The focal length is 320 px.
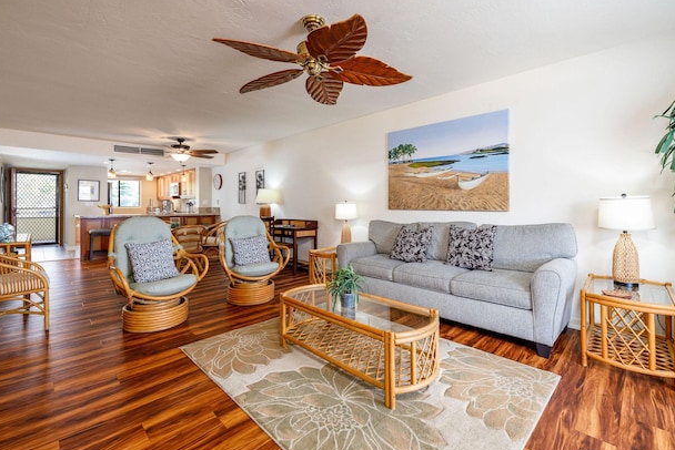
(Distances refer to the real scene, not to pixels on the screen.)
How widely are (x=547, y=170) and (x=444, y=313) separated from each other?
176 centimetres

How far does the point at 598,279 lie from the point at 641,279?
0.28 metres

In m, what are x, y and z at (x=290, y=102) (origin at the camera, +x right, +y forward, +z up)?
(-0.62, 4.18, 1.63)

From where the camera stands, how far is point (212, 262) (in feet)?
20.8

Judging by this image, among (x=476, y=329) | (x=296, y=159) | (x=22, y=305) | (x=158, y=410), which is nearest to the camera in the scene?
(x=158, y=410)

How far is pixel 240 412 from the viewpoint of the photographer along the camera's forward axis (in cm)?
180

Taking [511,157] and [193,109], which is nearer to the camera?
[511,157]

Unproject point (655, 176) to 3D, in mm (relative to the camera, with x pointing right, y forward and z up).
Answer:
(2630, 2604, 401)

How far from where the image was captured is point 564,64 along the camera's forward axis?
2.98m

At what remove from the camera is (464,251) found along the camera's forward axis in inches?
128

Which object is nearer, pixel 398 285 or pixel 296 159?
pixel 398 285

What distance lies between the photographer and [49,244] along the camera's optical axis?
29.7 ft

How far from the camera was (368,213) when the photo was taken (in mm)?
4782

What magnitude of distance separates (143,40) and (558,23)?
10.7 feet

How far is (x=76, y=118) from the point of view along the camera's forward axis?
479 centimetres

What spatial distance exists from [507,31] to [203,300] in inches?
160

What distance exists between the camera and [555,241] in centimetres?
290

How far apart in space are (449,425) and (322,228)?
13.5ft

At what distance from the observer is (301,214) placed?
19.7 ft

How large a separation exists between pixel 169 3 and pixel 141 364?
2.53m

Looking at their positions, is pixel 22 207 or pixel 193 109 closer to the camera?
pixel 193 109

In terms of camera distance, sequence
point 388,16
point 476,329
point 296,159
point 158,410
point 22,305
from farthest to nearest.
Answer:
point 296,159 > point 22,305 > point 476,329 > point 388,16 > point 158,410

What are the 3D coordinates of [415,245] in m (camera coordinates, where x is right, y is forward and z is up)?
(0.89, 3.61, -0.23)
